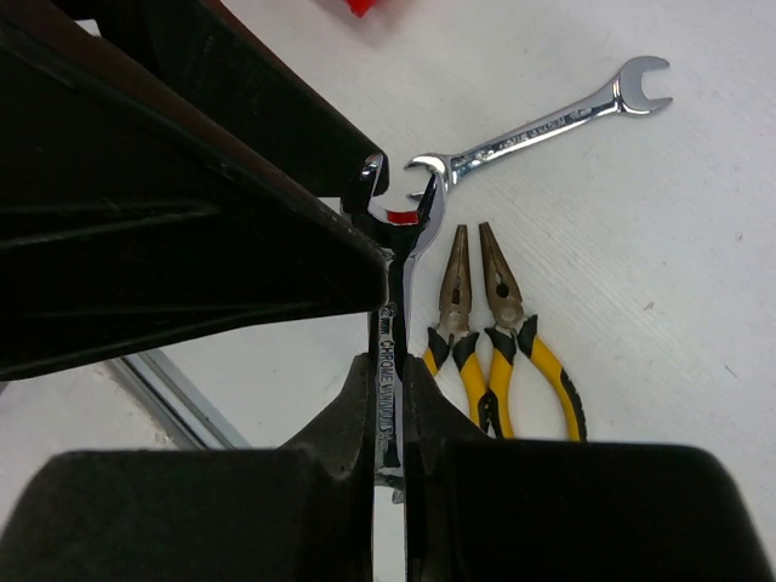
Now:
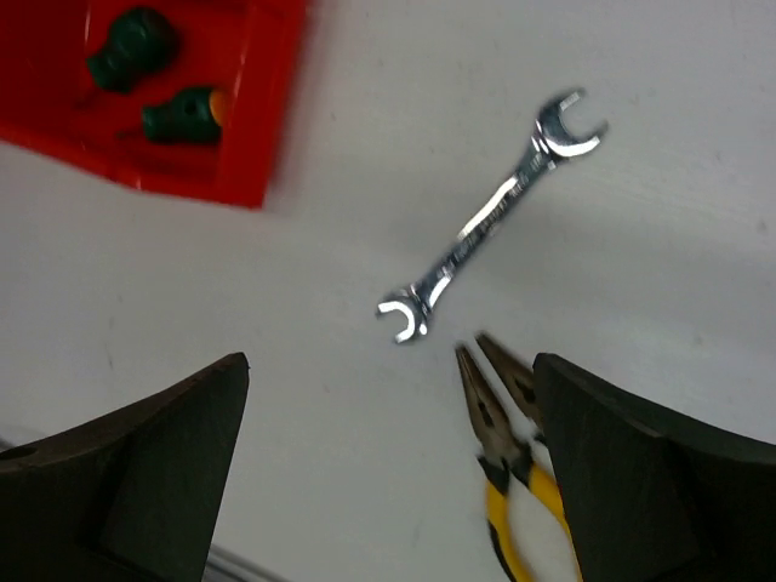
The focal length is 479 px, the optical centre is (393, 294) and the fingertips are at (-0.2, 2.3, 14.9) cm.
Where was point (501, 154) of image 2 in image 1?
[580, 80]
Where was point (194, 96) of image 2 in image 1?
out of view
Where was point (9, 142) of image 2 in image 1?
out of view
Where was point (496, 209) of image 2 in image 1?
[553, 123]
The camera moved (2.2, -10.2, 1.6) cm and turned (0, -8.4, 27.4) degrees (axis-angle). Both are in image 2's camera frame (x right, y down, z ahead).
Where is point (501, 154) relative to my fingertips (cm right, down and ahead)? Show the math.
In image 1: (580, 80)
Lens distortion: small
With the camera's turn undone = (580, 80) rotated by (0, 8.4, -27.4) degrees = (533, -14)
Disparity in y = -14 - 154 = -168 px
Pixels from centre = -14 - 294 = -308 px
Depth = (focal length · move down - pixels from centre · move ahead) / disparity = (479 · (-10.2) - (-308) · 1.6) / (-168) = (-4885.8 - (-492.8)) / (-168) = -4393 / (-168) = 26.1 cm
Right of the camera = (x - centre x) · depth / focal length = (501 - 393) · 26.1 / 479 = 5.9 cm
Down from the camera = (y - centre y) · depth / focal length = (154 - 294) · 26.1 / 479 = -7.6 cm
Offset = (right, down, depth) - fingertips = (5.9, -7.6, 26.1) - (-0.2, 2.3, 14.9) = (6.1, -9.9, 11.2) cm
Between the fingers? no
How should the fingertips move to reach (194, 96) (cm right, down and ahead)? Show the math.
In image 1: out of view, so can't triangulate
Depth ≈ 26.7 cm
Right of the camera ≈ -11.3 cm
Down from the camera ≈ -11.2 cm
Offset = (right, down, depth) - fingertips = (-11.3, -11.2, 26.7) - (-0.2, 2.3, 14.9) = (-11.1, -13.5, 11.8) cm
Between the fingers? no
